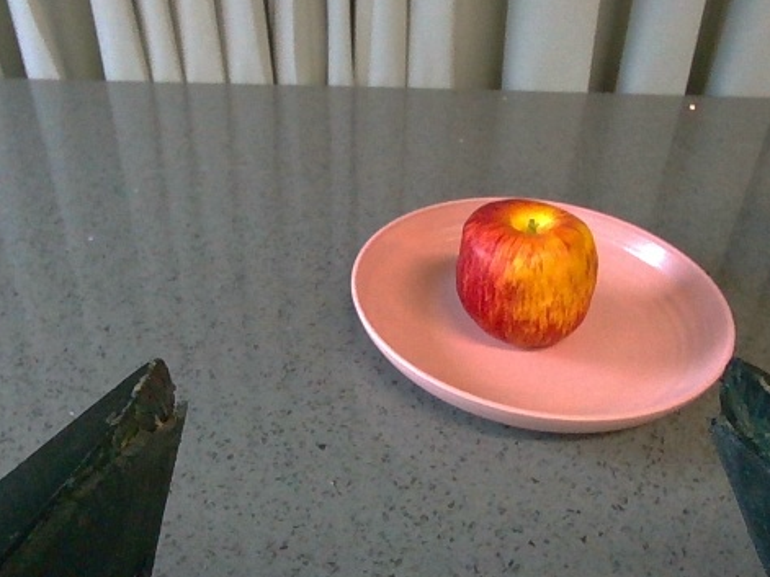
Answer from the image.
How far apart are the fingertips and the apple at column 528, row 262?
A) 30.4 centimeters B) 20.3 centimeters
=> B)
Along the gripper's pointing direction, would the plate at column 651, row 345 lie beyond a 40 centimeters advance?
A) Yes B) No
=> B)
How far to the side of the end effector does the plate at column 651, row 345 lie?
A) right 13.1 centimeters B) left 13.1 centimeters
=> A)
